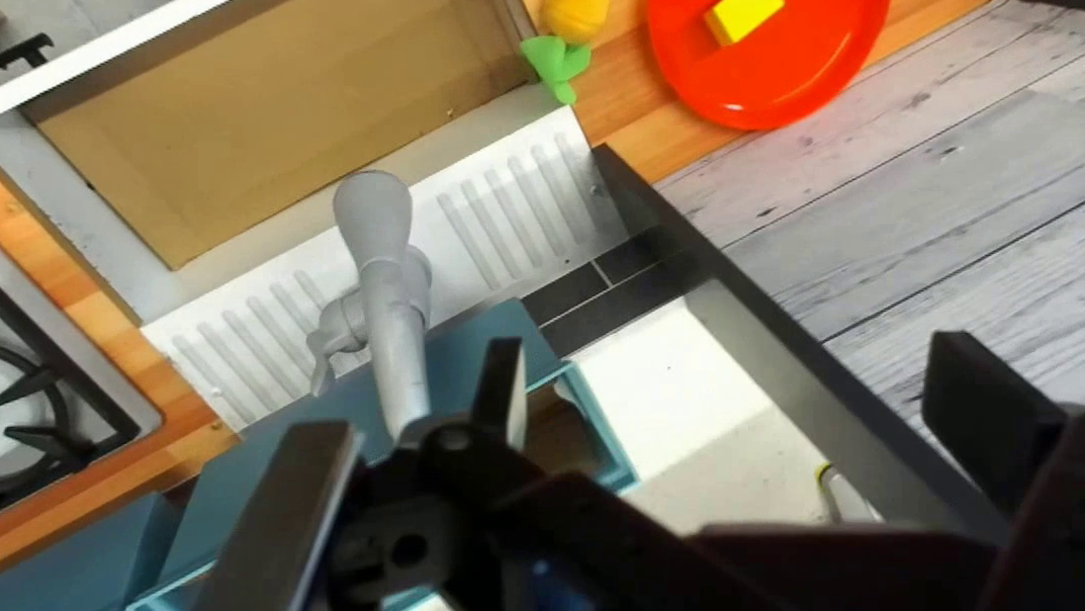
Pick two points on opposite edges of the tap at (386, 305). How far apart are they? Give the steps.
Actual size ≈ 6.4 cm
Opposite edges: (328, 305), (429, 305)
Size in the image = 429 − 328 = 101 px
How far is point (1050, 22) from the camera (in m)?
0.513
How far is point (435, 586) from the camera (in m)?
0.115
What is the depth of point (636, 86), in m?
0.512
